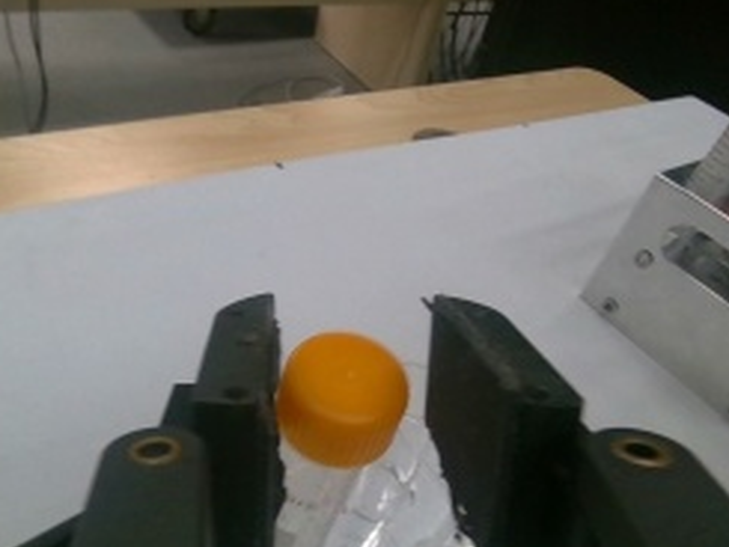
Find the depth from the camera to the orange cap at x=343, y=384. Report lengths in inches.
3.5 inches
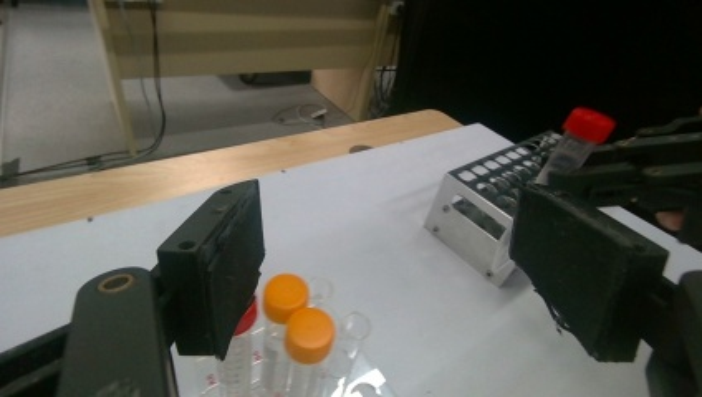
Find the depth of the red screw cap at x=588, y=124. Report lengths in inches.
7.3 inches
